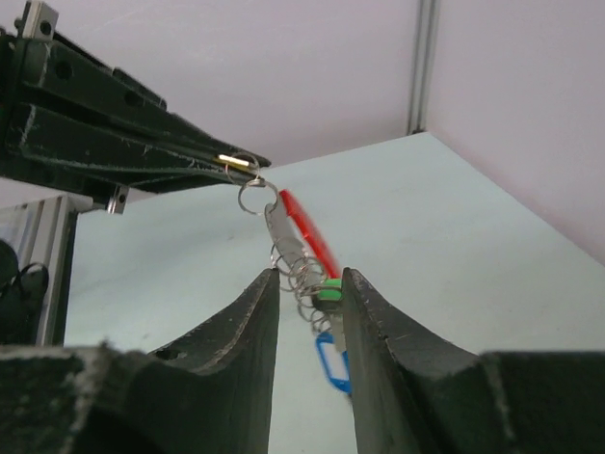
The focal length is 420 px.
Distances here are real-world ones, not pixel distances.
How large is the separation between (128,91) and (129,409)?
19.8 cm

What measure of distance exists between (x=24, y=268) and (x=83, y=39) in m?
0.358

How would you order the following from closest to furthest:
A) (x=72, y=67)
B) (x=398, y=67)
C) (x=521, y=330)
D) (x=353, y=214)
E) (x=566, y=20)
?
(x=72, y=67) → (x=521, y=330) → (x=566, y=20) → (x=353, y=214) → (x=398, y=67)

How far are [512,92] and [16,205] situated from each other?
0.874m

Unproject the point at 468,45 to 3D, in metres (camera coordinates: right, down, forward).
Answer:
(0.286, -0.311, 0.703)

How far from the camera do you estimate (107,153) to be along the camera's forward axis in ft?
0.651

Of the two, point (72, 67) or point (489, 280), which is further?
point (489, 280)

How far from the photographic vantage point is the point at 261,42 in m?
0.730

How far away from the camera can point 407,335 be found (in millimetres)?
86

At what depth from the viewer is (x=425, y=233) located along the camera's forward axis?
0.628 metres

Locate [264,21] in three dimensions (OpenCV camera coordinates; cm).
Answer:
(-6.5, -35.2, 71.1)

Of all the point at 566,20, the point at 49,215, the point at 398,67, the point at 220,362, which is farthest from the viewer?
the point at 398,67

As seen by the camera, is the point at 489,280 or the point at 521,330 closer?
the point at 521,330

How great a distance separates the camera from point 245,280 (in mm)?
581

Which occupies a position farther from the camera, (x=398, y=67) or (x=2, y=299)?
(x=398, y=67)

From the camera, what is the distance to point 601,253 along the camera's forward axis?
1.825 feet

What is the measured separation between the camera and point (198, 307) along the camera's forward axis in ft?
1.803

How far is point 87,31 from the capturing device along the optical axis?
0.642m

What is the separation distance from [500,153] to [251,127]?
1.507 ft

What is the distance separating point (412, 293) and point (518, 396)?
1.737 ft

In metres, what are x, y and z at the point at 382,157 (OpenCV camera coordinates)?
(0.158, -0.136, 0.809)

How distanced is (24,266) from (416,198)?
0.627 meters

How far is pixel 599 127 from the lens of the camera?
1.692 ft
